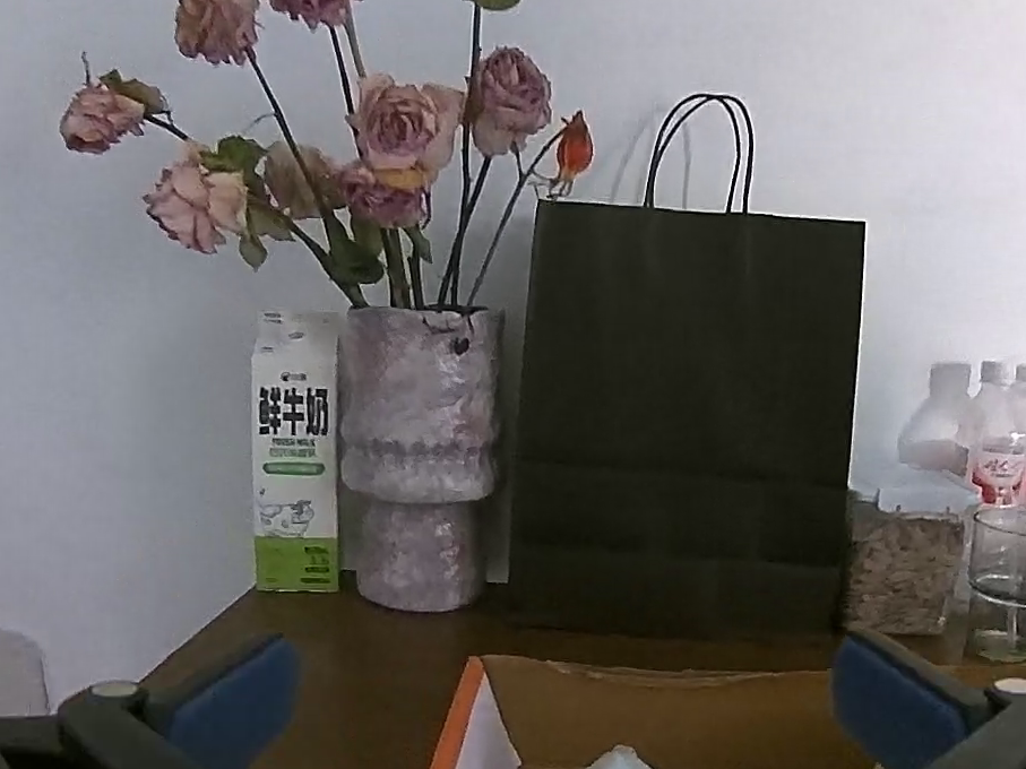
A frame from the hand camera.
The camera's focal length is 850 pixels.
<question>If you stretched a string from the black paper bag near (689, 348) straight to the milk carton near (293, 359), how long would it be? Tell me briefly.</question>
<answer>Looks like 32 cm.</answer>
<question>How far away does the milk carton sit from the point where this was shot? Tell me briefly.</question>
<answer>Looks like 67 cm.</answer>
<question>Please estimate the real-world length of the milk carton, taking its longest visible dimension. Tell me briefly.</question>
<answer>24 cm.</answer>
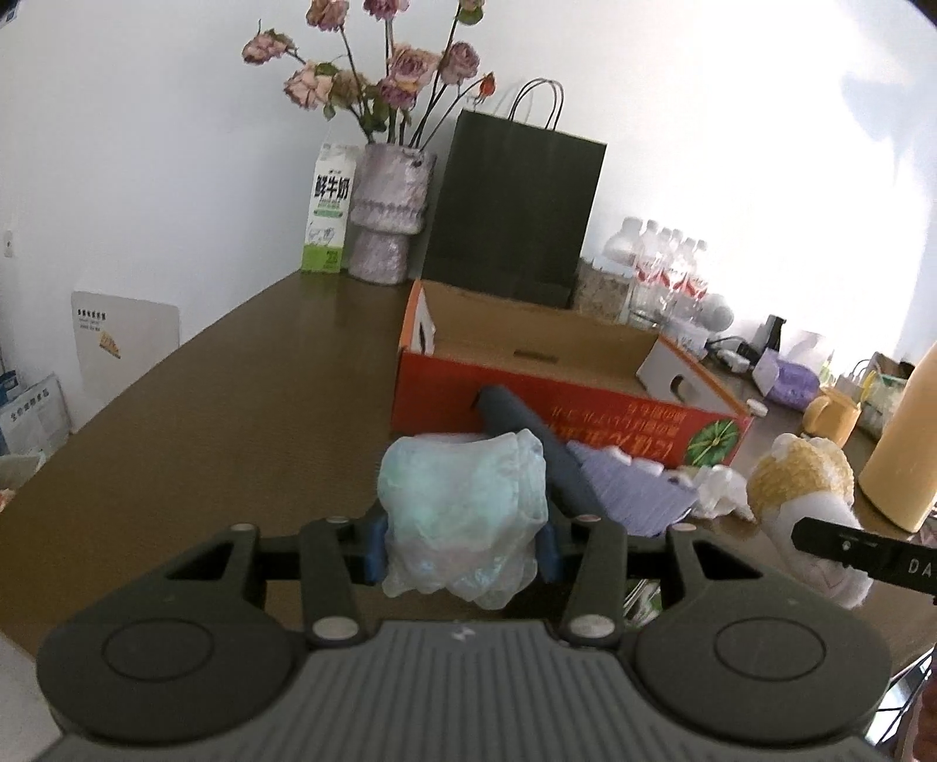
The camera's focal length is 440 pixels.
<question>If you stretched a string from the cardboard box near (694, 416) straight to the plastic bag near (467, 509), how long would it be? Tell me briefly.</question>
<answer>Looks like 30 cm.</answer>
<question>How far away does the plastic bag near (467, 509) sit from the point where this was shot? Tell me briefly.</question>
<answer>Looks like 12 cm.</answer>
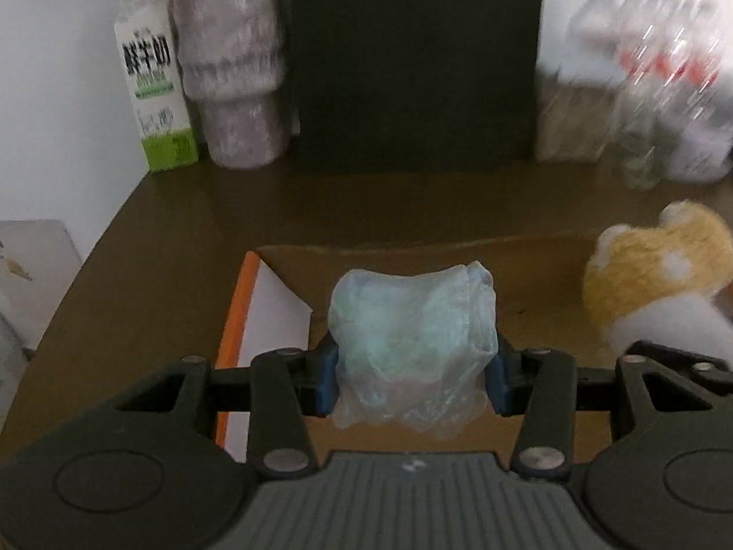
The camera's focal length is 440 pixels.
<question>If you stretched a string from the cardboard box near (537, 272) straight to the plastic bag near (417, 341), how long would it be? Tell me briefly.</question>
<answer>Looks like 21 cm.</answer>
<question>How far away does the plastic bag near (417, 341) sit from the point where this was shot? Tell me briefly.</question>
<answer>Looks like 12 cm.</answer>
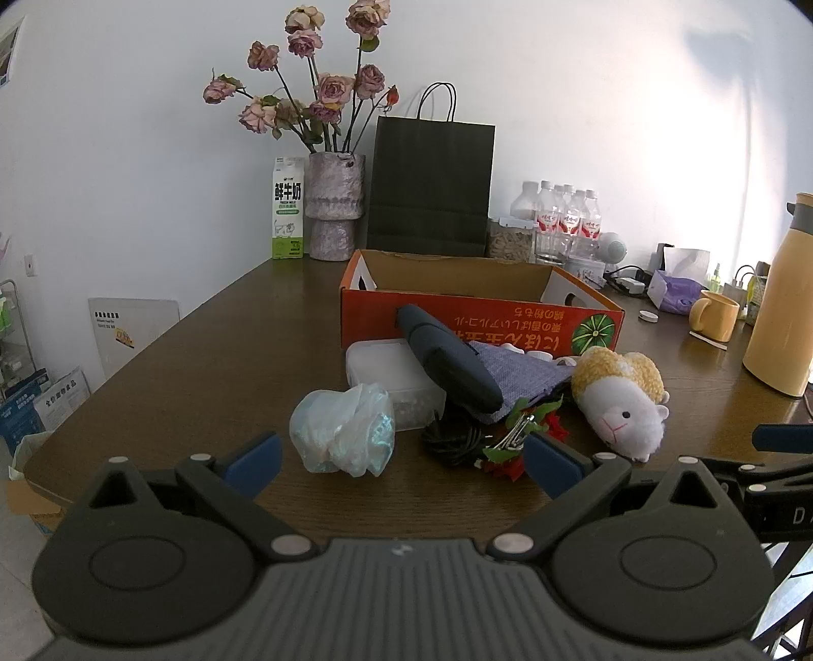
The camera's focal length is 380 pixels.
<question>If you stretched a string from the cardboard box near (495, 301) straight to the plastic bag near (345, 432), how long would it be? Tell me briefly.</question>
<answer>Looks like 23 cm.</answer>
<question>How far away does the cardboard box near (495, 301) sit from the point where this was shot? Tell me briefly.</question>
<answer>Looks like 39 cm.</answer>
